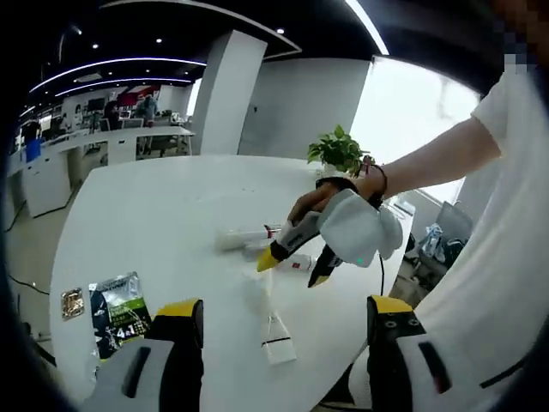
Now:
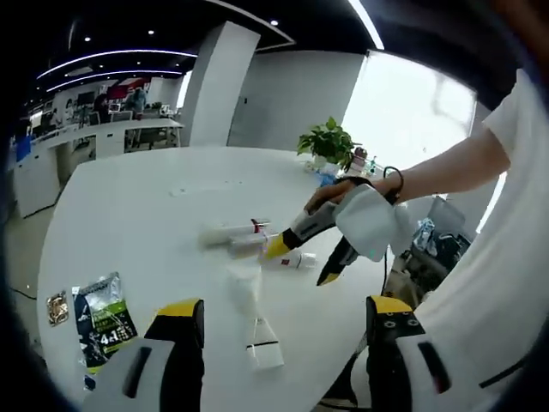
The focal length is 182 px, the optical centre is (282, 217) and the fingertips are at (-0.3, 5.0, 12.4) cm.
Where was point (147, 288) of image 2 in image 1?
[164, 288]
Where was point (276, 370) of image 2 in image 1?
[289, 364]
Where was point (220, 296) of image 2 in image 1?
[235, 297]
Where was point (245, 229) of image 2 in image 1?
[258, 235]
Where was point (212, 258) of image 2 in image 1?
[227, 261]
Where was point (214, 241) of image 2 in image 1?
[229, 246]
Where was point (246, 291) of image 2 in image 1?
[261, 292]
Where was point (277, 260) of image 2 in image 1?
[287, 264]
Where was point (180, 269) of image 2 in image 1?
[196, 271]
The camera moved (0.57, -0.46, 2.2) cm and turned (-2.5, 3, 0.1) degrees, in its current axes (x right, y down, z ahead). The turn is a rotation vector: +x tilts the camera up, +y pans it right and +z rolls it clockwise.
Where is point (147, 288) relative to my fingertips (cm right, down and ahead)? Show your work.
Match in image 1: (164, 288)
Lens distortion: too large to triangulate
Depth ≈ 21.6 cm
Right of the camera ≈ -21.7 cm
Down from the camera ≈ 11.4 cm
Offset = (right, down, depth) - fingertips = (-21.7, 11.4, 21.6) - (-0.3, 5.0, 12.4) = (-21.4, 6.4, 9.2) cm
Would the fingertips close on that exact spot? no
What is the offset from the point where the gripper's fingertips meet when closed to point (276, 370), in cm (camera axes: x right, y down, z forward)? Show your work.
Match in image 1: (289, 364)
Lens distortion: too large to triangulate
Depth ≈ 17.9 cm
Right of the camera ≈ -0.8 cm
Down from the camera ≈ 20.4 cm
Offset = (right, down, depth) - fingertips = (-0.8, 20.4, 17.9) - (-0.3, 5.0, 12.4) = (-0.5, 15.4, 5.5) cm
Would the fingertips close on that exact spot? no
